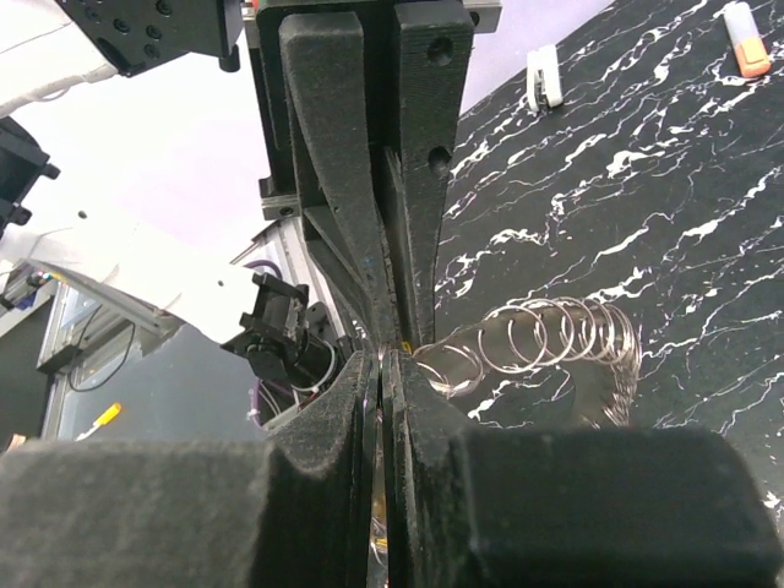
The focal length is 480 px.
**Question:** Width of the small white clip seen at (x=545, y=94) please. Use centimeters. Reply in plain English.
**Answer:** Approximately 3.9 centimeters.

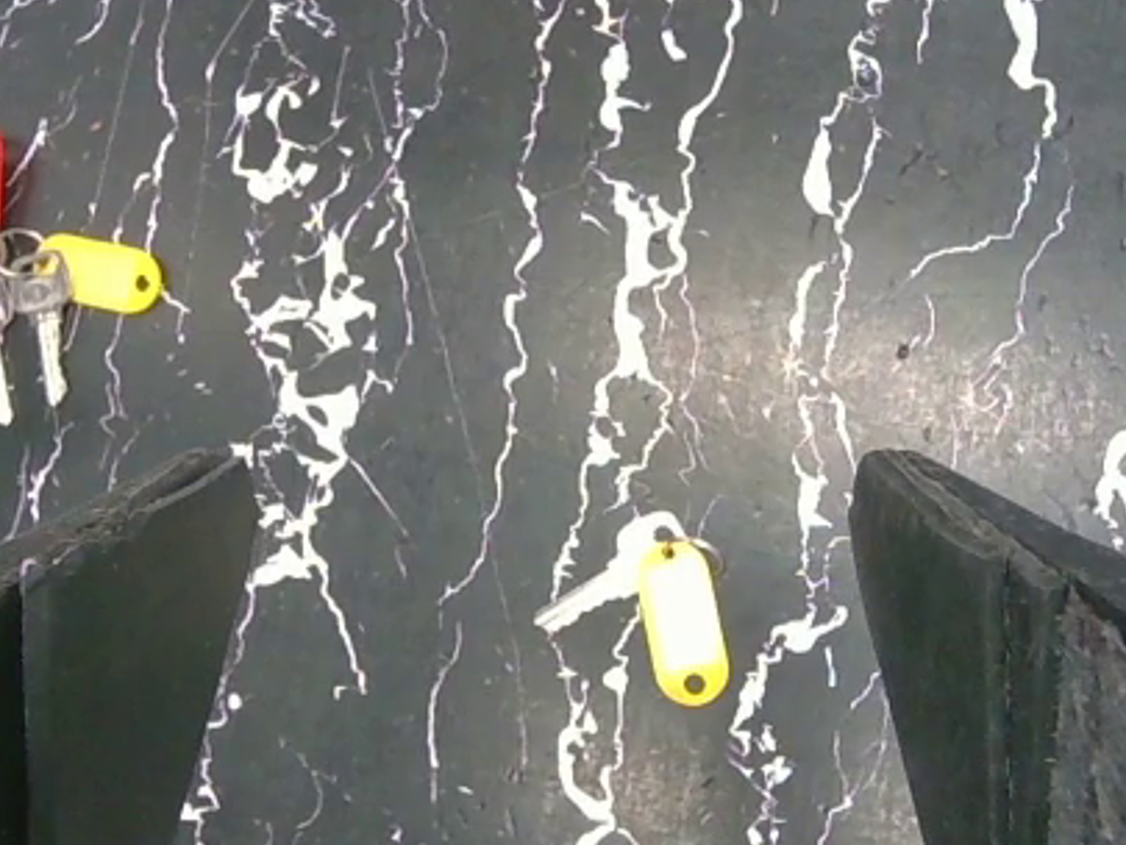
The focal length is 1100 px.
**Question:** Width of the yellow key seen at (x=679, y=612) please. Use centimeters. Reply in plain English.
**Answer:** Approximately 2.2 centimeters.

